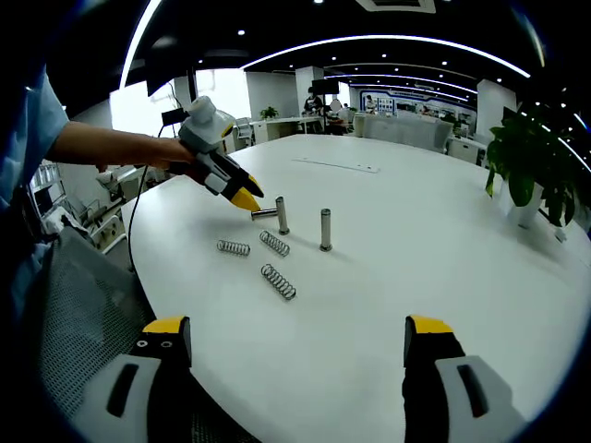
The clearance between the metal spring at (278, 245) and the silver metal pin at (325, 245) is 4 centimeters.
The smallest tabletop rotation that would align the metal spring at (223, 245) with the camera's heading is 69°.
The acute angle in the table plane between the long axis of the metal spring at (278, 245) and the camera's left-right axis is 48°.
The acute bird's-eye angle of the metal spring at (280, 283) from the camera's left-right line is 53°.
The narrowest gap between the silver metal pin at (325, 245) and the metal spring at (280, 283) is 7 centimeters.
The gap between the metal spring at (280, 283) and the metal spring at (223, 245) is 4 centimeters.
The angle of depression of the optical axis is 32°.
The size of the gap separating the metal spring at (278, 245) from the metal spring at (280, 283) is 3 centimeters.
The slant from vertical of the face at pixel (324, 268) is 90°.
